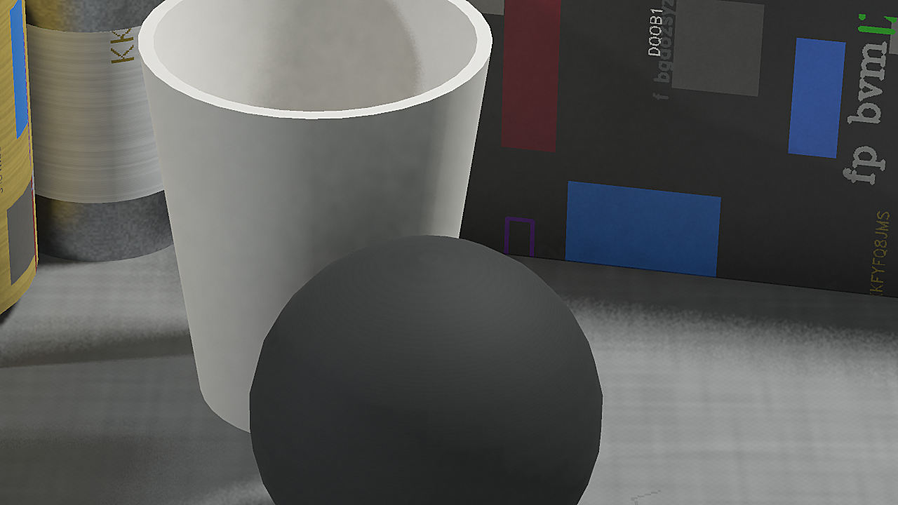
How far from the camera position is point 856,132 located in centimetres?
71.3

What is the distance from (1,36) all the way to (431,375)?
0.466 feet

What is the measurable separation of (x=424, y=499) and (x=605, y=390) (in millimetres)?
109

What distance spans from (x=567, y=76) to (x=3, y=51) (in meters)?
0.12

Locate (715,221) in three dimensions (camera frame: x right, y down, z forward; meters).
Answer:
(0.059, -0.007, 0.731)

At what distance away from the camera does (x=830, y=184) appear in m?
0.72

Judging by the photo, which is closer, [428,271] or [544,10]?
[428,271]

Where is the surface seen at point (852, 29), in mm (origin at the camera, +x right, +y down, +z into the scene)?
(85, -47, 702)

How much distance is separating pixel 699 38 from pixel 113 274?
0.460 ft

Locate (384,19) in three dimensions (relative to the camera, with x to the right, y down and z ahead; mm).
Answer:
(-13, -48, 688)

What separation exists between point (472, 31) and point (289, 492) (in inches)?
4.36

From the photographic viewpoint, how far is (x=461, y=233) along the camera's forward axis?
0.74m

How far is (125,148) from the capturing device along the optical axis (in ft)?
2.39

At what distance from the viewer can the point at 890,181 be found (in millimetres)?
718

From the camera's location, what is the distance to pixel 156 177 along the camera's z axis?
0.74 meters

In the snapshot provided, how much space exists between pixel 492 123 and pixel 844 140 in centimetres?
7.7

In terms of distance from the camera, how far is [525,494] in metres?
0.60

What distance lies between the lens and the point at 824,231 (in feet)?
2.38

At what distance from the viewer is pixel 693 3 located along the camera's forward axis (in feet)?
2.32
